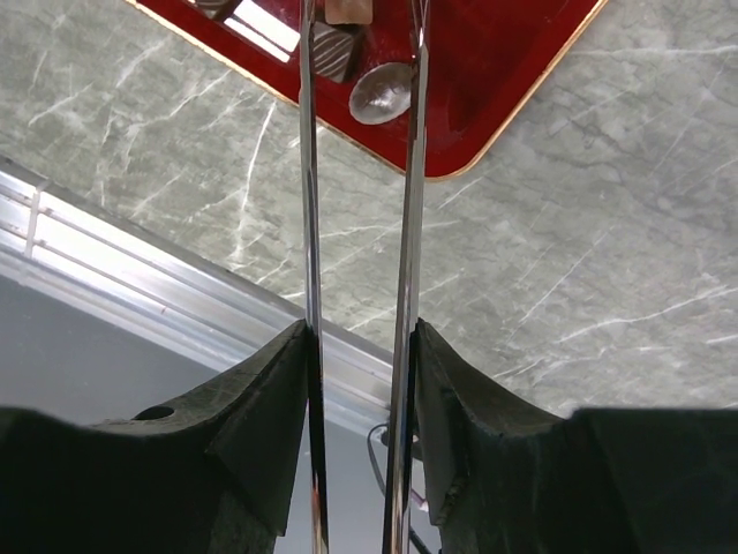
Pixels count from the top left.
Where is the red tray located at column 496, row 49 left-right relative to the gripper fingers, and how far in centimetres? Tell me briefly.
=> For the red tray: 6.2 cm to the right.
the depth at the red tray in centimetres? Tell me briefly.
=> That's 21.8 cm.
